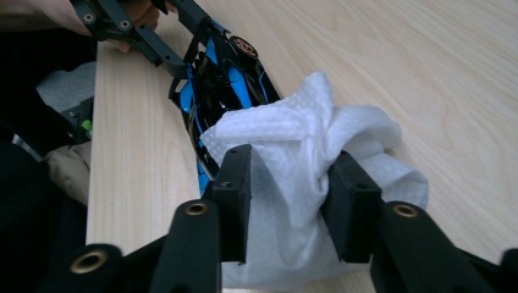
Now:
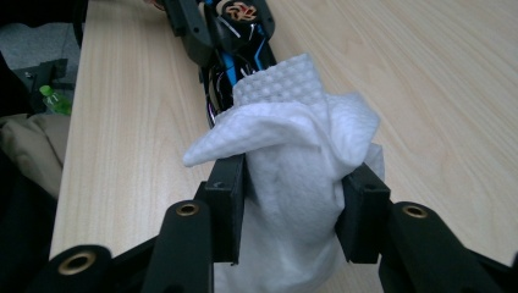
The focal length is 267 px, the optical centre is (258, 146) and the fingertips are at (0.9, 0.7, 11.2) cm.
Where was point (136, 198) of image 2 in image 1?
[150, 199]
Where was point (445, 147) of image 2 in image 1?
[445, 101]
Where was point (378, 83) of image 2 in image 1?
[369, 52]
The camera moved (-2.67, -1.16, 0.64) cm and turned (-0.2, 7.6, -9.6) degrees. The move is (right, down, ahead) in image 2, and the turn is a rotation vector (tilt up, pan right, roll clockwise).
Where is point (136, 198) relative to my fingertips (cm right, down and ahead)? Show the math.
Match in image 1: (150, 199)
Lens distortion: small
Corrected for the turn = (150, 199) rotated by (0.2, -7.6, 9.6) degrees = (98, 179)
Shift in x = 98 - 136 = -38 px
Pixels from centre = 98 - 258 = -160 px
Depth = (focal length * move right - pixels from centre * move ahead) / shift = (267 * (-2.67) - (-160) * 0.64) / (-38) = (-712.89 - (-102.4)) / (-38) = -610.49 / (-38) = 16.1 cm
Right of the camera: about -7.5 cm
Down from the camera: about 3.2 cm
From the fingertips = (right, down, depth) - fingertips = (-7.5, 3.2, 16.1) - (0.9, 0.7, 11.2) = (-8.4, 2.5, 4.9) cm
Would closing now pinch that exact spot? no
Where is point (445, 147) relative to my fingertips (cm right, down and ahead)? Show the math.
Match in image 1: (445, 101)
Lens distortion: small
Corrected for the turn = (445, 101) rotated by (0.2, -7.6, 9.6) degrees = (401, 130)
Shift in x = 401 - 445 = -44 px
Pixels from centre = 401 - 258 = 143 px
Depth = (focal length * move right - pixels from centre * move ahead) / shift = (267 * (-2.67) - 143 * 0.64) / (-44) = (-712.89 - 91.52) / (-44) = -804.41 / (-44) = 18.3 cm
Right of the camera = (x - centre x) * depth / focal length = (445 - 258) * 18.3 / 267 = 12.8 cm
Down from the camera = (y - centre y) * depth / focal length = (147 - 146) * 18.3 / 267 = 0.1 cm
From the fingertips = (right, down, depth) - fingertips = (12.8, 0.1, 18.3) - (0.9, 0.7, 11.2) = (11.9, -0.6, 7.1) cm
Would closing now pinch that exact spot? no
